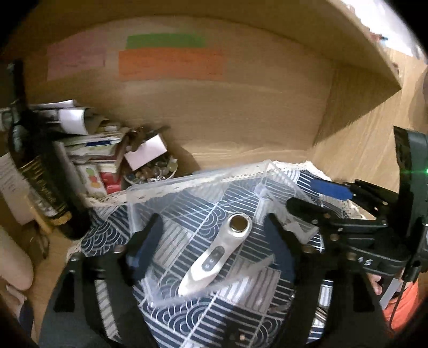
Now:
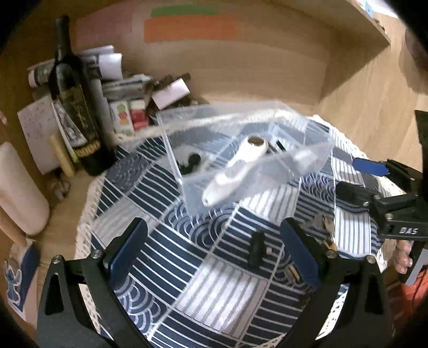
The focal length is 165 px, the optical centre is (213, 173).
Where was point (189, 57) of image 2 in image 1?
[170, 101]
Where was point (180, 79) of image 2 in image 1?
[157, 136]
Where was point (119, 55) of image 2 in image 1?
[81, 110]
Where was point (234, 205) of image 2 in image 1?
[211, 297]
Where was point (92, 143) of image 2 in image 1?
[63, 215]
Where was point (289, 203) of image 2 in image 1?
[268, 288]
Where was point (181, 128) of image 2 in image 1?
[158, 195]
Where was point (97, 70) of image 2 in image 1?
[59, 126]
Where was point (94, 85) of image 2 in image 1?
[57, 148]
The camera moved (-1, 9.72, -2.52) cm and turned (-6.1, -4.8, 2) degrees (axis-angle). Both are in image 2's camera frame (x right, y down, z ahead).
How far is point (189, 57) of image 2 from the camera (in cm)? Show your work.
Same point in image 1: (170, 101)
Lens distortion: too large to triangulate
Depth by eye: about 30.4 cm
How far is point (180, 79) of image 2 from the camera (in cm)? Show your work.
Same point in image 1: (157, 136)
Lens distortion: too large to triangulate
Depth by eye: about 28.3 cm
